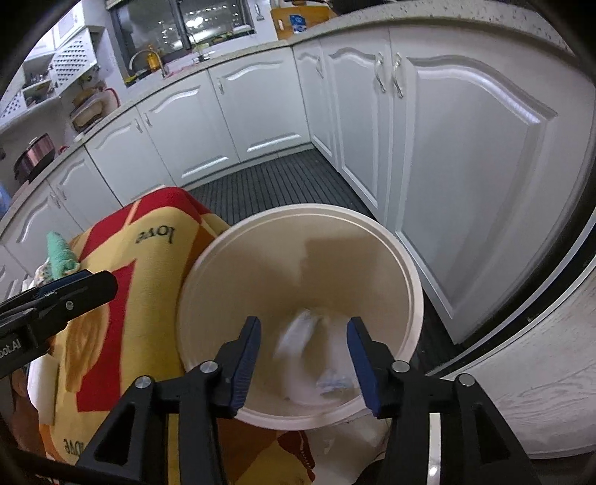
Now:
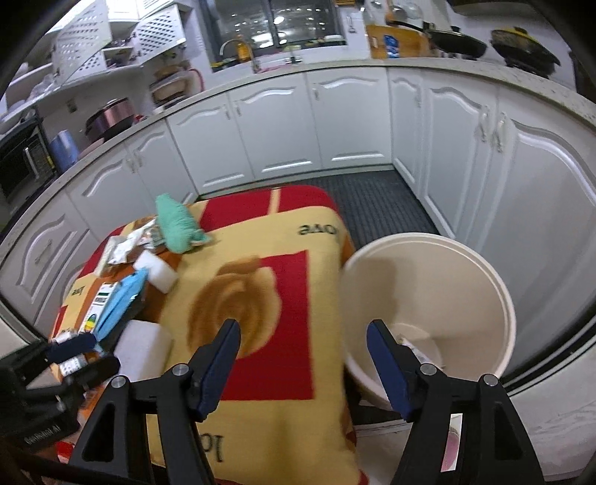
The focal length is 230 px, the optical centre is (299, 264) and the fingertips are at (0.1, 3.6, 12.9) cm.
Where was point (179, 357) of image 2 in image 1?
[61, 378]
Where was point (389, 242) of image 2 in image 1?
[247, 226]
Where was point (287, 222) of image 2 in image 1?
[132, 233]
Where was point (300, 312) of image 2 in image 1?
[119, 323]
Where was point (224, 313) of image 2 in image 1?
[81, 334]
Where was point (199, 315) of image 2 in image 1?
[70, 339]
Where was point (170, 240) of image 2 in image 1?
[53, 274]
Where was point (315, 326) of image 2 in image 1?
[126, 337]
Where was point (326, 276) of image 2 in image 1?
[144, 283]
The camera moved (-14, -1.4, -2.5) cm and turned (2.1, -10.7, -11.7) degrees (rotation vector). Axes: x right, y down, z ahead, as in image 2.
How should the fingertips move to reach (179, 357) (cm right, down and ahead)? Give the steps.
Match in image 1: (61, 378)
Lens distortion: too large to triangulate
Estimated depth ≈ 19.1 cm
Right of the camera ≈ -11.8 cm
Down from the camera ≈ 9.2 cm
From the fingertips = (right, down, depth) − fingertips = (-11.8, 9.2, 19.1) − (0.1, 3.6, 12.9) = (-11.9, 5.6, 6.2) cm
Between the fingers? no
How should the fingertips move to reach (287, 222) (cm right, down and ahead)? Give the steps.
Match in image 1: (132, 233)
Lens distortion: too large to triangulate
Estimated depth ≈ 29.8 cm
Right of the camera = (x − centre x) × depth / focal length = (287 − 299) × 29.8 / 230 = -1.6 cm
Down from the camera = (y − centre y) × depth / focal length = (222 − 264) × 29.8 / 230 = -5.4 cm
From the fingertips = (right, down, depth) − fingertips = (-1.6, -5.4, 29.8) − (0.1, 3.6, 12.9) = (-1.7, -9.0, 16.9) cm
Between the fingers? no
